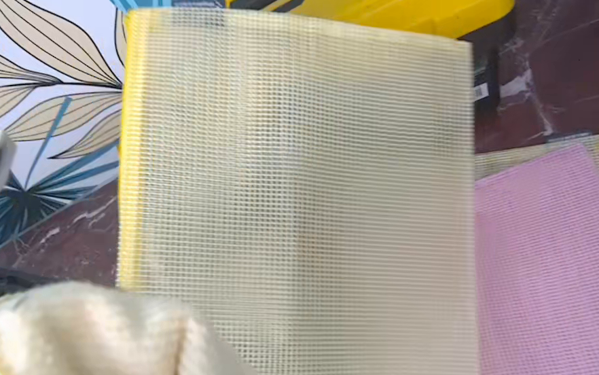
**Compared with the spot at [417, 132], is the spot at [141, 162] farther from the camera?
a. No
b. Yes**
a. No

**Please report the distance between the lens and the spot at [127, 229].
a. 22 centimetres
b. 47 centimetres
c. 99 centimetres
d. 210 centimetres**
a. 22 centimetres

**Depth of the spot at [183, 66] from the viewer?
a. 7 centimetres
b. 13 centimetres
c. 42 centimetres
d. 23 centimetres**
d. 23 centimetres

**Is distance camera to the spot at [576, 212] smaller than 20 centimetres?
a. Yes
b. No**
b. No

